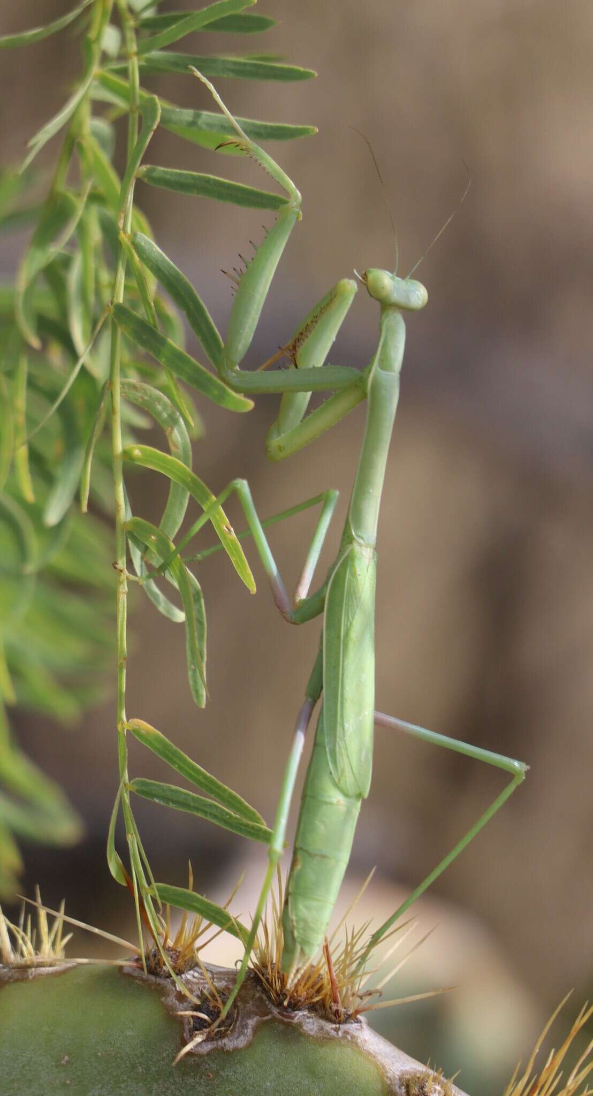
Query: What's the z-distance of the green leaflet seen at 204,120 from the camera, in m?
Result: 0.082 m.
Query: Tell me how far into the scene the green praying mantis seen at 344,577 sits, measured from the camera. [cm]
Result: 9.8 cm.
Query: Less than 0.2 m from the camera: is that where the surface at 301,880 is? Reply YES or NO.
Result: YES.
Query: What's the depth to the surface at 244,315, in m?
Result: 0.087 m.
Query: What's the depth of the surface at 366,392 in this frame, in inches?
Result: 3.8 in.
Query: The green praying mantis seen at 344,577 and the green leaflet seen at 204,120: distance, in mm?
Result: 42 mm.
